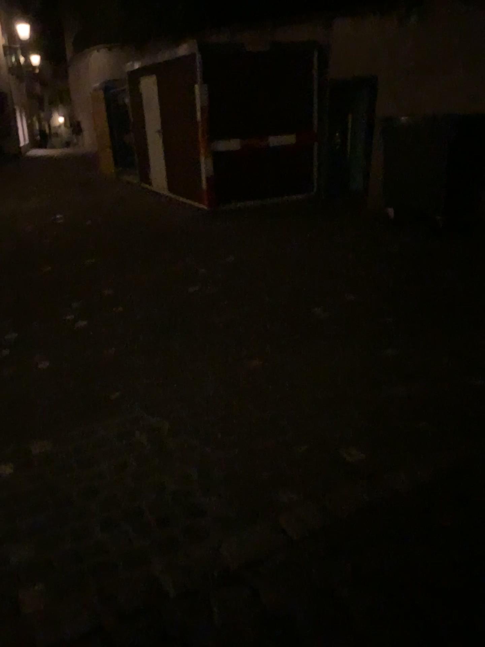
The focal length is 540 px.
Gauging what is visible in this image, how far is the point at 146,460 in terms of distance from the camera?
8.27 ft

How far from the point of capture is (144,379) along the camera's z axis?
10.9ft

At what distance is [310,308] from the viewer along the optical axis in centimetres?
437

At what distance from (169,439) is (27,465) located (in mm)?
656

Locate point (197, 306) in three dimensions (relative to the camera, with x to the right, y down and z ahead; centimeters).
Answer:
(-38, -9, 463)

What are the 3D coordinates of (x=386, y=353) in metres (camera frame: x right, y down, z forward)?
(0.93, 0.24, 3.48)

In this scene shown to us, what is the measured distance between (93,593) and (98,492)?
540mm

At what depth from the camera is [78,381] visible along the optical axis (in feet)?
11.0

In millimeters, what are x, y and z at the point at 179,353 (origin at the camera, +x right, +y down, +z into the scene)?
(-420, 253, 3678)

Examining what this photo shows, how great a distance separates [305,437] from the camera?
8.68 ft

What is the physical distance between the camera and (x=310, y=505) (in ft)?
7.17

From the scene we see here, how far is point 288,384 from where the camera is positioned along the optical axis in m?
3.17

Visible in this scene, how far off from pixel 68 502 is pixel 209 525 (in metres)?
0.62

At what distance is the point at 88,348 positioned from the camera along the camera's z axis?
3.87 m

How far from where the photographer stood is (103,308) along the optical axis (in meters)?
4.76
